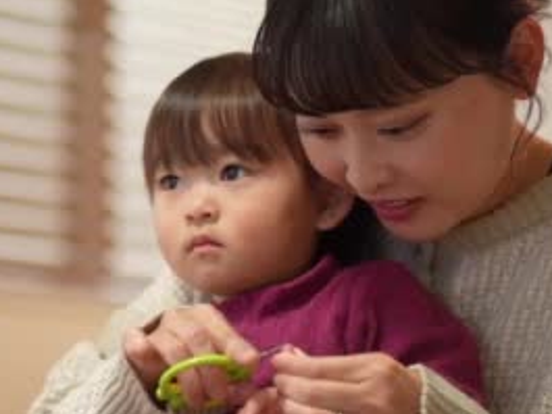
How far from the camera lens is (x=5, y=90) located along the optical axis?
245 centimetres

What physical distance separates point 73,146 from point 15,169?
0.47 ft

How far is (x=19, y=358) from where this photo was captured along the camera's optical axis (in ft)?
7.73

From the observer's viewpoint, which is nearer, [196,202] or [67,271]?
[196,202]

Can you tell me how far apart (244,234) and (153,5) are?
1295mm

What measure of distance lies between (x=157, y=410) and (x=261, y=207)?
25 cm

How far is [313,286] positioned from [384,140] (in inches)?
7.9

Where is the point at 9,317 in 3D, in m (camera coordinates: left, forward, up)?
(0.41, 2.35, -0.17)

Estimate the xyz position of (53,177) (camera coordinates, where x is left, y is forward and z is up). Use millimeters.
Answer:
(367, 2508, 48)

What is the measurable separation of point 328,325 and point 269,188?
17 cm

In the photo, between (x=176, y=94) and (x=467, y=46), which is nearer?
(x=467, y=46)

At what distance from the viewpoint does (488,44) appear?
130cm

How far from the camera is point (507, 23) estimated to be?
1.32 meters

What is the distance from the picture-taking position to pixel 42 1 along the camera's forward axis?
8.25ft

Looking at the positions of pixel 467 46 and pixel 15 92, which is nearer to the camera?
pixel 467 46

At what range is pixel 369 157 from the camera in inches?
51.3

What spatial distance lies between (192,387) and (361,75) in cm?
29

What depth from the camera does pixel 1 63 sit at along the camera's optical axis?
2.44m

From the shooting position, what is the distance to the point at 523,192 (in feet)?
4.81

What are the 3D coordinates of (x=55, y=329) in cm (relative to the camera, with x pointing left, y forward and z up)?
(35, 242, -20)

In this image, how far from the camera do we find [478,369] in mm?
1350

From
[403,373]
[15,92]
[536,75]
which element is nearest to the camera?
[403,373]

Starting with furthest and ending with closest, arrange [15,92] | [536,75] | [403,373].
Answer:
1. [15,92]
2. [536,75]
3. [403,373]
